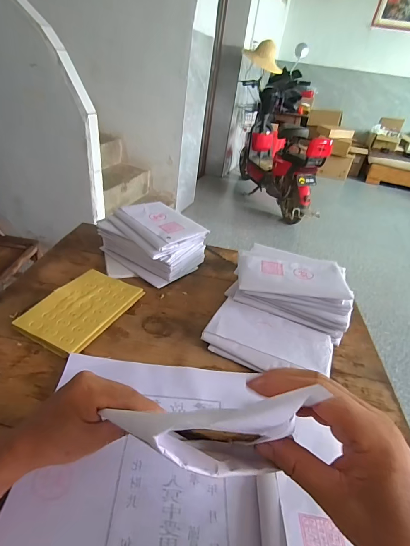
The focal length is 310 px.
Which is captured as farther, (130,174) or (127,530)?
(130,174)

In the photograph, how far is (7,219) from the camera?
1.77m

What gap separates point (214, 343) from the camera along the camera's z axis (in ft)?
1.69

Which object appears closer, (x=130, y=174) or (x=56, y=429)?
(x=56, y=429)

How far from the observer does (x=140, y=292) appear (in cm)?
59.0

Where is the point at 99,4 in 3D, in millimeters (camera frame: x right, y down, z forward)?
(-682, -1724, 1961)

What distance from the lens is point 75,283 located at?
59.2 cm

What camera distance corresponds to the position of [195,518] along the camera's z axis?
1.037 ft

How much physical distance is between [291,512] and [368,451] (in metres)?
0.18

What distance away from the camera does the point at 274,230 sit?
8.448ft

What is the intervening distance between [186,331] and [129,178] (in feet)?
6.08

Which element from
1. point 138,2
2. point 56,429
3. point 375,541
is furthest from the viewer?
point 138,2

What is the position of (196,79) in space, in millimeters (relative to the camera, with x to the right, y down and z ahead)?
(-63, -1296, 2062)

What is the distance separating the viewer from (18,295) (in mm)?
559

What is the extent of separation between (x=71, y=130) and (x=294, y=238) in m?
1.73

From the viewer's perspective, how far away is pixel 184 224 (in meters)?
0.66

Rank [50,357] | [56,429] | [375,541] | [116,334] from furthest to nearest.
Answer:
[116,334] > [50,357] > [56,429] > [375,541]

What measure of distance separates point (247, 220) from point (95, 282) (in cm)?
231.9

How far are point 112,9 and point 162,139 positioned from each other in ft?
2.71

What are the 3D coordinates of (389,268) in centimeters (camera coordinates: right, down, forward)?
(133.9, -3.5, 229.8)

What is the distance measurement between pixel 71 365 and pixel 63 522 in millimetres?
190

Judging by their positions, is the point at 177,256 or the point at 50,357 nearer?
the point at 50,357

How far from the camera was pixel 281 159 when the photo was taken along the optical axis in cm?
250.8
